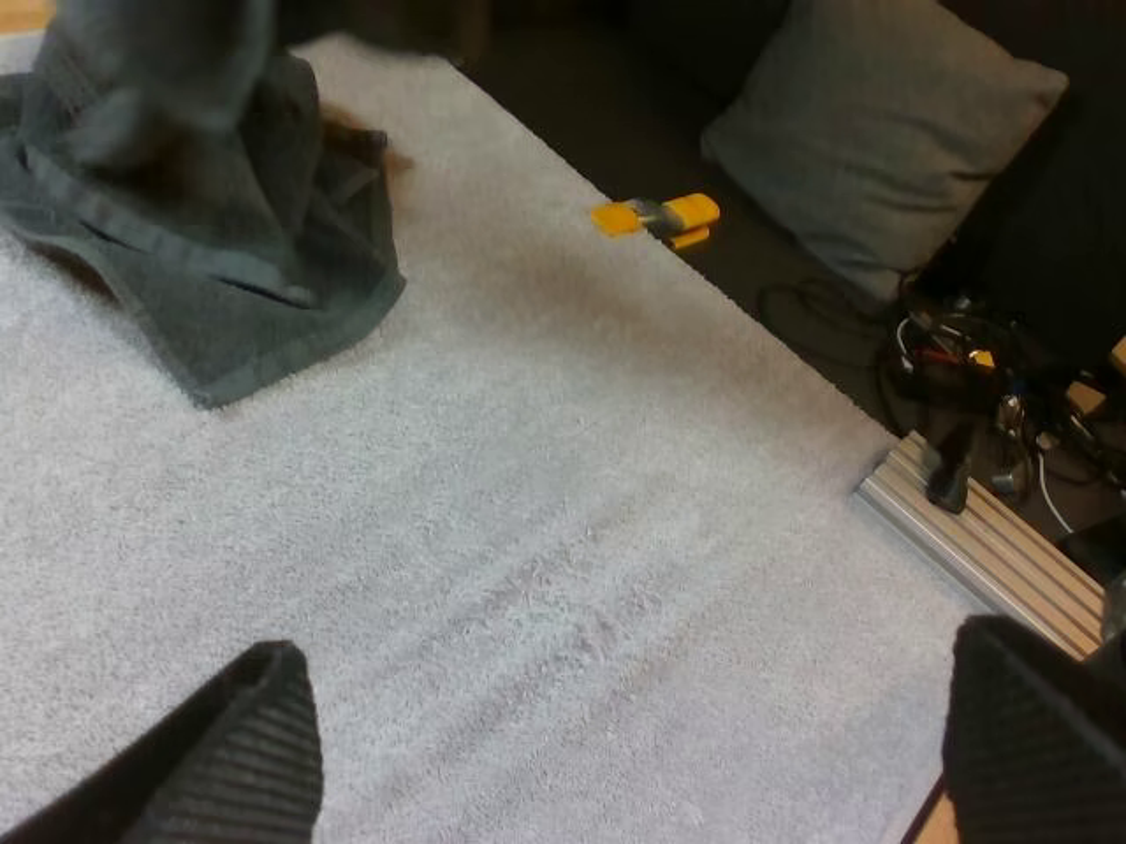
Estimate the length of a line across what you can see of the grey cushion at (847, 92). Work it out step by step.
Actual size ≈ 32.2 cm
Opposite edges: (777, 36), (978, 196)
Size in pixels = √((978 − 777)² + (196 − 36)²) = 257 px
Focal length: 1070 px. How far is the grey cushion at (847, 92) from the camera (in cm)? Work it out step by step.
Depth = focal length × actual size / size in pixels = 1070 × 32.2 / 257 = 134.1 cm
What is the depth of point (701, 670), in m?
0.52
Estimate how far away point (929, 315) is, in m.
1.42
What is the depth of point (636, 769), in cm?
46.5
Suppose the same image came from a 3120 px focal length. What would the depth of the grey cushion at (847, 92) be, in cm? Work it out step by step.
Depth = focal length × actual size / size in pixels = 3120 × 32.2 / 257 = 390.9 cm
